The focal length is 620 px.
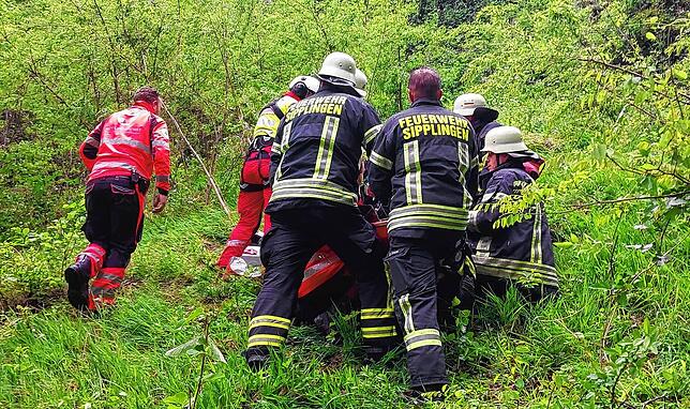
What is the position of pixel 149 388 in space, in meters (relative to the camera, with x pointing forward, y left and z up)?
(3.76, 1.18, -1.11)

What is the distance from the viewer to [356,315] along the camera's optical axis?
449cm

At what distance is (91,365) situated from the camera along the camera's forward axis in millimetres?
4137

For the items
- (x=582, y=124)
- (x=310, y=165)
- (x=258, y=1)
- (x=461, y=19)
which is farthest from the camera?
(x=461, y=19)

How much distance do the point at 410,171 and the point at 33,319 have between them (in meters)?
3.18

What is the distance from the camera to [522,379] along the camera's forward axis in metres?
3.66

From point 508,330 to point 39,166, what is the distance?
673 cm

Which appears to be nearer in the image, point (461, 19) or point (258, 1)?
point (258, 1)

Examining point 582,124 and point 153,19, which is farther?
point 153,19

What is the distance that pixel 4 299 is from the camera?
5266 mm

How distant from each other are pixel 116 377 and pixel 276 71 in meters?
6.26

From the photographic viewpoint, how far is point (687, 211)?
6.57 feet

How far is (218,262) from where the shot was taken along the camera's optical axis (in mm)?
5984

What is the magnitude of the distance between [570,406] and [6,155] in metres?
7.84

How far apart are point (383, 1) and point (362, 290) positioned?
7033 millimetres

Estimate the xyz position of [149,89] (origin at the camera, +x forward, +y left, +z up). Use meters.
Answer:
(5.82, 1.83, 1.08)

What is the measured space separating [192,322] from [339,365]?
1.32 metres

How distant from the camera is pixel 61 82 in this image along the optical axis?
8.29 meters

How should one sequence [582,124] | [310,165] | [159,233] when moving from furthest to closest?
[159,233]
[582,124]
[310,165]

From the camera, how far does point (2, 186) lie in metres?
8.55

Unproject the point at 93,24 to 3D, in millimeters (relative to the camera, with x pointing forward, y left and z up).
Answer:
(8109, 3275, 2353)

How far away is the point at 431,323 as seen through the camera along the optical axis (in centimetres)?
376
